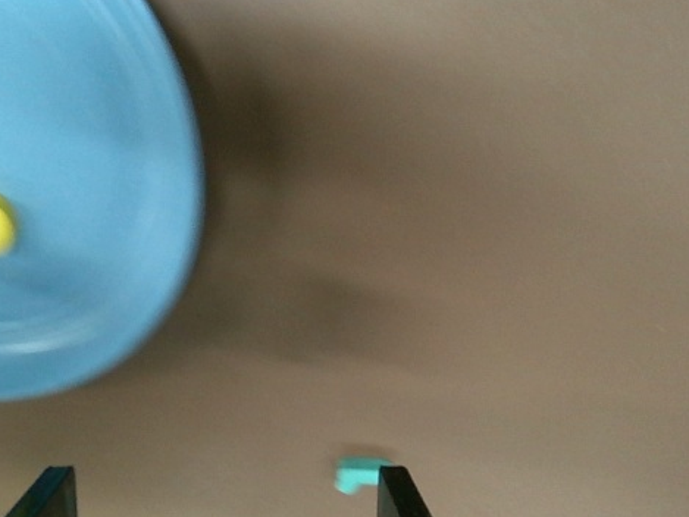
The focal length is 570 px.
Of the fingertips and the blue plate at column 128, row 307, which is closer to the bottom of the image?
The fingertips are closer to the bottom edge than the blue plate at column 128, row 307.

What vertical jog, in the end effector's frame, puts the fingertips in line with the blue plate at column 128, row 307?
It's 4.2 cm up.

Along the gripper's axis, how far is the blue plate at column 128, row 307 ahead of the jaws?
Close to 5.6 cm.

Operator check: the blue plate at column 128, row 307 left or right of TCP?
I'm going with left.

